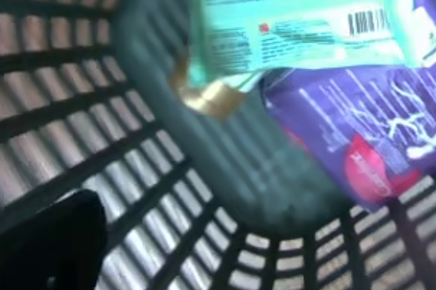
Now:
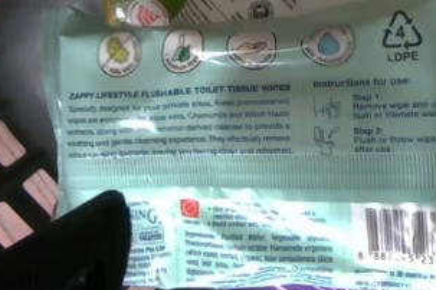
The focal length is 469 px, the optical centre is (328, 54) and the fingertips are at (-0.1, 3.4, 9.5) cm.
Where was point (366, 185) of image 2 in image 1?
[346, 2]
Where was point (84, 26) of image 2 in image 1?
out of view
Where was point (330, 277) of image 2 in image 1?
[332, 48]
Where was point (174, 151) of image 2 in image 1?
out of view
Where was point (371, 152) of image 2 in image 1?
out of view
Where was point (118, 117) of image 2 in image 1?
out of view
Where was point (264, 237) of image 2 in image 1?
[301, 35]
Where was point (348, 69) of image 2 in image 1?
out of view
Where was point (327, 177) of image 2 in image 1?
[329, 1]
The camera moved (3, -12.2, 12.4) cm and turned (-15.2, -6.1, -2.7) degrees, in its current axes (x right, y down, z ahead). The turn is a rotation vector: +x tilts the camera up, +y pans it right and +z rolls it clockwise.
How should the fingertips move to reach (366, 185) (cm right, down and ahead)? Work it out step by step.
In image 1: (346, 2)
Lens distortion: small
With the camera's turn undone = (346, 2) rotated by (15.2, 6.1, 2.7) degrees = (405, -130)
Parallax in y = -130 - 185 = -315 px
Pixels from centre = -130 - 54 = -184 px
Depth = (focal length · move down - pixels from centre · move ahead) / parallax = (469 · (-12.2) - (-184) · 12.4) / (-315) = (-5721.8 - (-2281.6)) / (-315) = -3440.2 / (-315) = 10.9 cm
Right of the camera = (x - centre x) · depth / focal length = (366 - 328) · 10.9 / 469 = 0.9 cm
Down from the camera = (y - centre y) · depth / focal length = (185 - 54) · 10.9 / 469 = 3.0 cm
Offset = (right, down, depth) - fingertips = (0.9, 3.0, 10.9) - (-0.1, 3.4, 9.5) = (1.0, -0.4, 1.4) cm
Between the fingers? maybe
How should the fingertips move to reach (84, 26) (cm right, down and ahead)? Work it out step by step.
In image 1: out of view, so can't triangulate
Estimated depth ≈ 12.6 cm
Right of the camera = (x - centre x) · depth / focal length = (84 - 328) · 12.6 / 469 = -6.6 cm
Down from the camera = (y - centre y) · depth / focal length = (26 - 54) · 12.6 / 469 = -0.8 cm
Offset = (right, down, depth) - fingertips = (-6.6, -0.8, 12.6) - (-0.1, 3.4, 9.5) = (-6.5, -4.2, 3.1) cm
Between the fingers? no
